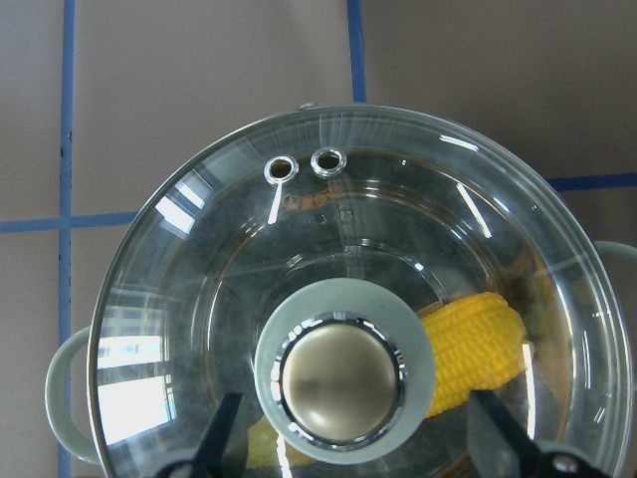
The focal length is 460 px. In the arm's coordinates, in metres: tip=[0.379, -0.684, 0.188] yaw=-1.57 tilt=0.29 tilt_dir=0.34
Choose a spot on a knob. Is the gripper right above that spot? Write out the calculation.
Knob: pixel (341, 378)
Going straight down, the gripper lands at: (355, 409)
Error right in the picture ≈ -0.004 m
Error up in the picture ≈ 0.011 m
Picture right, in the arm's axes = (cos(yaw), sin(yaw)) = (cos(-1.57), sin(-1.57)) = (0.001, -1.000)
Picture up, in the arm's axes = (-sin(yaw), cos(yaw)) = (1.000, 0.001)
Move = error right · picture right + error up · picture up = -0.004 · (0.001, -1.000) + 0.011 · (1.000, 0.001) = (0.011, 0.004) m
Goal = tip + move = (0.379, -0.684) + (0.011, 0.004) = (0.390, -0.680) m
Length of the move = √(0.011² + 0.004²) = 0.012 m
Lined up (within 0.02 m)? 0.012 < 0.02, so yes
